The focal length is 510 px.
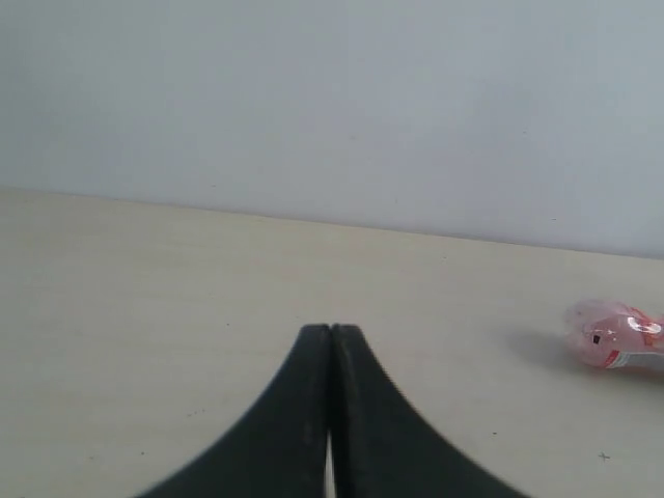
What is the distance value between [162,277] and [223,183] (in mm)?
189

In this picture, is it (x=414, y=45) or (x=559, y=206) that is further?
(x=559, y=206)

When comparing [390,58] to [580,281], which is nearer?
[390,58]

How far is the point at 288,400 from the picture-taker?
83 millimetres

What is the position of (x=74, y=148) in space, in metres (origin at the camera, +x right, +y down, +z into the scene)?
(-0.312, -0.094, 0.627)

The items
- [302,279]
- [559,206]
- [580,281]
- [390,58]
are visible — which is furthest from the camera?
[559,206]

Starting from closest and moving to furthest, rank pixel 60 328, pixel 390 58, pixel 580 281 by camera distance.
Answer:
pixel 60 328
pixel 390 58
pixel 580 281

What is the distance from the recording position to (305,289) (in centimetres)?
54.7

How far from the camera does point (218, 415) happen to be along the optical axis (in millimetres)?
376

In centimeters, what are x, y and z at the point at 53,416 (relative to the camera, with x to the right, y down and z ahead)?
(-18.8, 12.9, 35.1)

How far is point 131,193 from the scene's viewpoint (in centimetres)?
66.4

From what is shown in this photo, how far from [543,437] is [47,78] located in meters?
0.62

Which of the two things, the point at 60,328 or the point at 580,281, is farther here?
the point at 580,281

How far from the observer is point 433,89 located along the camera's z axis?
64.8cm

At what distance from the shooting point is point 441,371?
0.47 meters

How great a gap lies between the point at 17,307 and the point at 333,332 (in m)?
0.43

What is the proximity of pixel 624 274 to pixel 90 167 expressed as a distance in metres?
0.73

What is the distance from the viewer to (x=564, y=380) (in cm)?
48.7

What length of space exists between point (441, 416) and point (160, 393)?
0.725 ft

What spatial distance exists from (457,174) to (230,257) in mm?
335

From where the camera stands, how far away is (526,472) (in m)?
0.38

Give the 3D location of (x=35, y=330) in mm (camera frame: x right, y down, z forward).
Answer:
(-241, 86, 423)

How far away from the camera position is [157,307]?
1.565 feet
